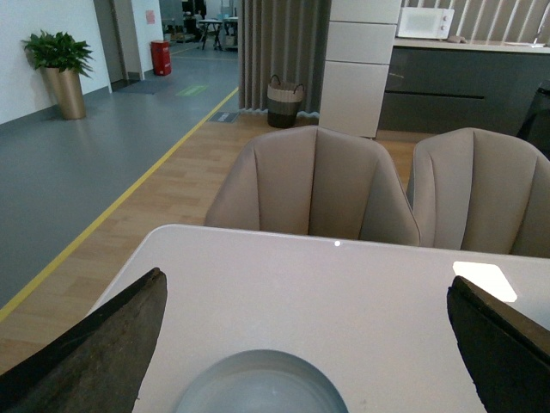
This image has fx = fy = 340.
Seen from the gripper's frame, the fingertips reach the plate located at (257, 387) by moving 30 mm to the left, 337 mm down and 184 mm forward.
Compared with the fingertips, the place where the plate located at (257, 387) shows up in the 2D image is lower.
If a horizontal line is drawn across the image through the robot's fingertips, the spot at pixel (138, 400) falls below it.
